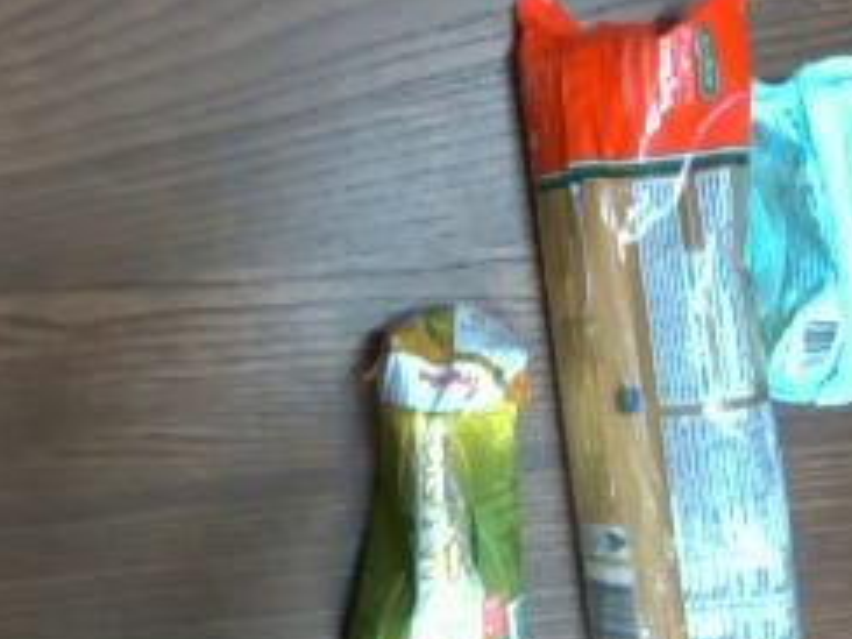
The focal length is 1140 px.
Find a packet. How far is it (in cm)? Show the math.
Pixel: (633, 89)
Edge pixels: (569, 439), (770, 416)
Size in pixels = √((770 - 569)² + (439 - 416)²) = 202 px
Physical size ≈ 6.8 cm
Distance = focal length × physical size / size in pixels = 1140 × 6.8 / 202 = 38.4 cm
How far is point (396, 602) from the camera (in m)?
0.360
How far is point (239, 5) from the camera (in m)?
0.403
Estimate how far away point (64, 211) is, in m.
0.392
